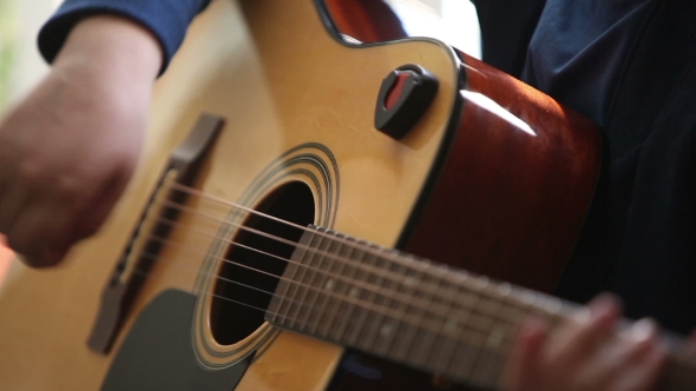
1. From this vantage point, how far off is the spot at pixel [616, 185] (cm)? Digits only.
48.3
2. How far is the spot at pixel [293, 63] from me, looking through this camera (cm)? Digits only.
56.2
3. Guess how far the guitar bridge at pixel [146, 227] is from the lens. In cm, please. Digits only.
57.5
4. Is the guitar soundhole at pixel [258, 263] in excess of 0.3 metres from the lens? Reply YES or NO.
YES
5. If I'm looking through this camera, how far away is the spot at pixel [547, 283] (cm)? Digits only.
46.6
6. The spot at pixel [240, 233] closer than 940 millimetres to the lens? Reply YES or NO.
YES
